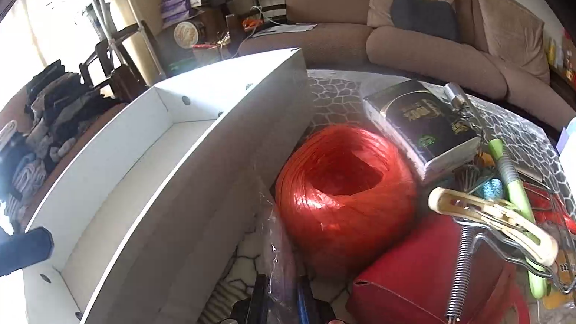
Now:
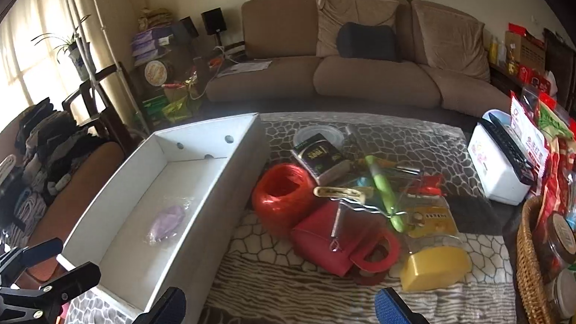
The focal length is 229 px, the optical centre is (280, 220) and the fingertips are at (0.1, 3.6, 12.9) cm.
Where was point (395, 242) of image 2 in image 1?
[526, 319]
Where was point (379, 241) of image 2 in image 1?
[504, 317]
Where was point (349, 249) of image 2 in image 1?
out of view
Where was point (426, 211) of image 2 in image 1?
[560, 259]
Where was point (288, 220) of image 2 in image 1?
[350, 255]
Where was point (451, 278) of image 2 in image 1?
out of view
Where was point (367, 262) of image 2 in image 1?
out of view
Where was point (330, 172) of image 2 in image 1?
[449, 156]
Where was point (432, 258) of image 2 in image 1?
out of view
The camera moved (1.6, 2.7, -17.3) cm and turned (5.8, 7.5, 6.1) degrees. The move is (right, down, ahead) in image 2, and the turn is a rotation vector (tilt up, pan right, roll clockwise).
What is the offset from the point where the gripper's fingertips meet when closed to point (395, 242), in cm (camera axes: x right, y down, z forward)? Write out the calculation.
Match in image 1: (526, 319)
Lens distortion: too large to triangulate
Depth ≈ 25.9 cm
Right of the camera ≈ 14.4 cm
Down from the camera ≈ 2.7 cm
From the fingertips = (right, down, depth) - fingertips = (14.4, 2.7, 25.9) - (0.1, 3.6, 12.9) = (14.3, -0.9, 13.0) cm
Would closing now pinch that exact spot? no
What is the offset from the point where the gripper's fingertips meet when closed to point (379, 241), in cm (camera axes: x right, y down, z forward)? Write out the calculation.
Match in image 1: (504, 317)
Lens distortion: too large to triangulate
Depth ≈ 26.8 cm
Right of the camera ≈ 12.4 cm
Down from the camera ≈ 2.6 cm
From the fingertips = (right, down, depth) - fingertips = (12.4, 2.6, 26.8) - (0.1, 3.6, 12.9) = (12.3, -1.0, 13.9) cm
Would closing now pinch that exact spot? no
